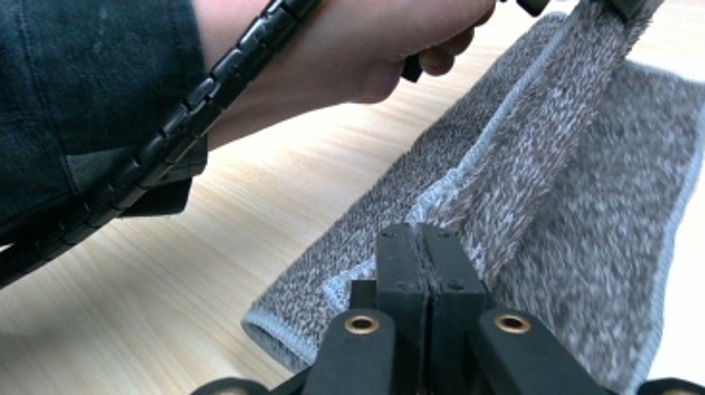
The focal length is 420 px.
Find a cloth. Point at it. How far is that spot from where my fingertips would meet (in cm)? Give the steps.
Where the fingertips would meet: pixel (408, 254), depth: about 11.2 cm
Cloth: pixel (550, 169), depth: about 16.5 cm
Ahead = object depth - fingertip depth = 16.5 - 11.2 = 5.3 cm
Right of the fingertips: about 6.0 cm
Down from the fingertips: about -3.0 cm
Straight-line distance = sqrt(ahead^2 + right^2 + down^2) = sqrt(5.3^2 + 6.0^2 + (-3.0)^2) = 8.5 cm
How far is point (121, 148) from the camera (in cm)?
13.5
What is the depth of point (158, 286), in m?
0.20
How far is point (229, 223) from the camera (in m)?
0.23
